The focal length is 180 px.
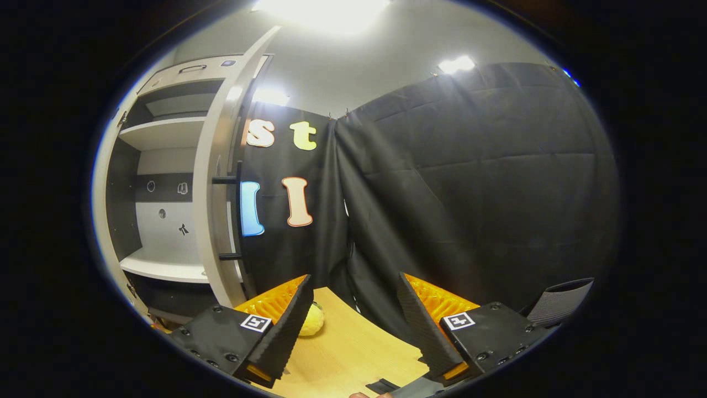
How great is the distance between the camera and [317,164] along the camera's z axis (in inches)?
42.74

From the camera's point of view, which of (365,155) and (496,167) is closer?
(496,167)

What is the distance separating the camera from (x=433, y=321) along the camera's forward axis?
0.067m

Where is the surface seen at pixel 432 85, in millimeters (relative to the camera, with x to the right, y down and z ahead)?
(399, -683, 641)

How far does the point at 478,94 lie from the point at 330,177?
100.4cm

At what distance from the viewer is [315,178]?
41.59 inches

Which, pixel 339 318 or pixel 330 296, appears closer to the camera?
pixel 339 318

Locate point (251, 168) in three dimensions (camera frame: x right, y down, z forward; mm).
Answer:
(-525, -203, 771)

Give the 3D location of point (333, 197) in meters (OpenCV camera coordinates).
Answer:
(-0.133, -0.045, 1.092)

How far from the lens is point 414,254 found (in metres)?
0.786

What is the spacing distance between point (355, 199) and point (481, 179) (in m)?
0.696

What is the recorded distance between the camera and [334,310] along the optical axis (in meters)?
0.645

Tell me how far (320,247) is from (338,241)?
0.405 ft

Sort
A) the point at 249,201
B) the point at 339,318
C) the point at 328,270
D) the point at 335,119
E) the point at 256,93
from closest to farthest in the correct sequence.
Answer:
1. the point at 256,93
2. the point at 339,318
3. the point at 249,201
4. the point at 328,270
5. the point at 335,119

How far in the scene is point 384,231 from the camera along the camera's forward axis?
910 mm

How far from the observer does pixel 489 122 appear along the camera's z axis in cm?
48.2

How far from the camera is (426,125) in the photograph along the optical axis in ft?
2.341

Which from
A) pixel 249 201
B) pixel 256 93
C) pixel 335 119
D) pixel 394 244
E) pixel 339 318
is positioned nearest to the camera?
pixel 256 93

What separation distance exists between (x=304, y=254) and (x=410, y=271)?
0.584 metres

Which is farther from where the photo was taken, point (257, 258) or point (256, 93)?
point (257, 258)

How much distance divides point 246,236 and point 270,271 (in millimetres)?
243

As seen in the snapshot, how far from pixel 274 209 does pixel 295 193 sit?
164 mm

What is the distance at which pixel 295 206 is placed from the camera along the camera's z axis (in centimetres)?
92.5
